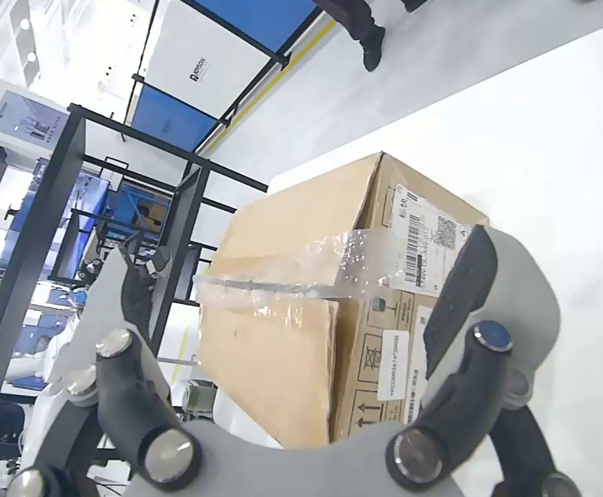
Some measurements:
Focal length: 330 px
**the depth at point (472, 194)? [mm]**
Depth: 363 mm.

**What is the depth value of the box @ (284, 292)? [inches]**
That's 12.2 in.

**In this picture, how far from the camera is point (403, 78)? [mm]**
The depth is 1494 mm.

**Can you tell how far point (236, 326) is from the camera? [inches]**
Around 14.9 in.

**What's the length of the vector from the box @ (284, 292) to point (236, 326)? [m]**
I get 0.099 m.

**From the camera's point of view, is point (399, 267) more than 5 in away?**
Yes

